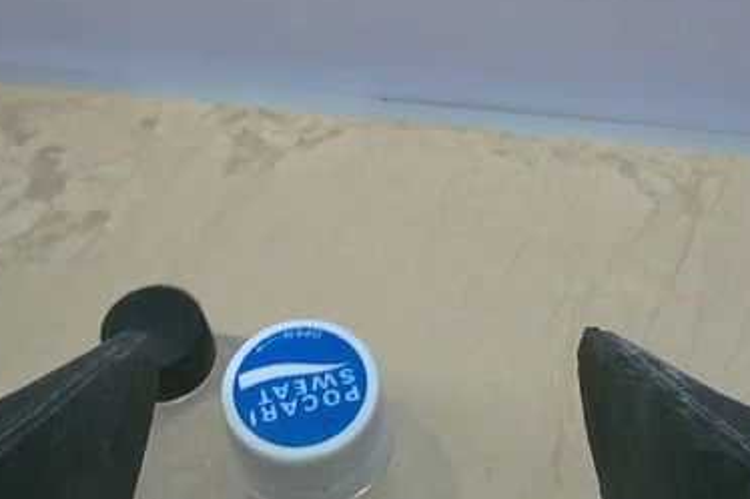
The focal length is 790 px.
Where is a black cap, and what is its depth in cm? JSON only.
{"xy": [165, 313], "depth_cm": 22.1}
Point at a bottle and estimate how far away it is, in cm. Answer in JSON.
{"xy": [179, 481], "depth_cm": 24.1}
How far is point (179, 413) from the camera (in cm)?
22.5
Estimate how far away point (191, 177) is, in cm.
47.1
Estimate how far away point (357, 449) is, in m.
0.141
